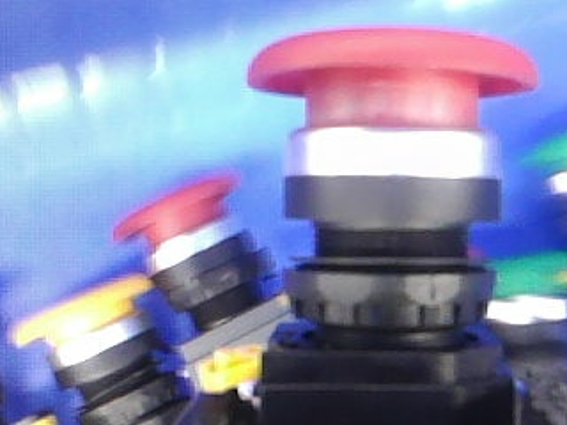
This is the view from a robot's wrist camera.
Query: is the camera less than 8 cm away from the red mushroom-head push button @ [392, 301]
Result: No.
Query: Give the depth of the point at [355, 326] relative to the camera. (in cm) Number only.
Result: 11.1
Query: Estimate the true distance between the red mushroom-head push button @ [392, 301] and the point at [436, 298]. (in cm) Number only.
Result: 0.6
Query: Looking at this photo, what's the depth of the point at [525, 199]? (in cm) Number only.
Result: 27.6
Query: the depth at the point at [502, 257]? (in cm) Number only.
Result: 26.9
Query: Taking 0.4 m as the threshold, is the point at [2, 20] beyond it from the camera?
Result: No.
